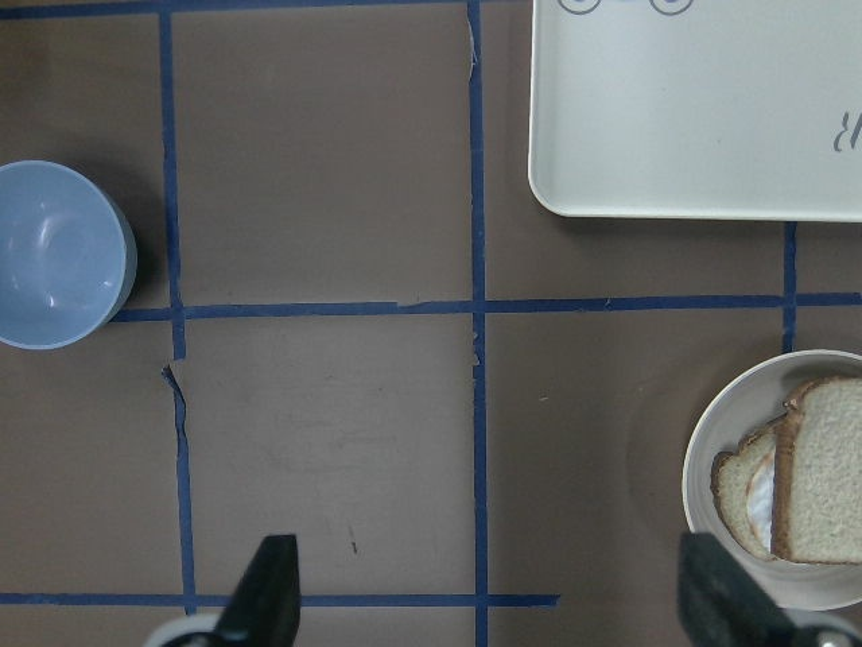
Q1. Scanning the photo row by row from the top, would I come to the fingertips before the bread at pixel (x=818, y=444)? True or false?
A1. False

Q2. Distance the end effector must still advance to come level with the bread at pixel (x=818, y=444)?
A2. Approximately 285 millimeters

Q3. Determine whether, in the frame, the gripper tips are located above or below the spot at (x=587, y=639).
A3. Above

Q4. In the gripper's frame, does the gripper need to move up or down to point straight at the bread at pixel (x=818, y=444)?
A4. Down

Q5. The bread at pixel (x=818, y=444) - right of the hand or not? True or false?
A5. True

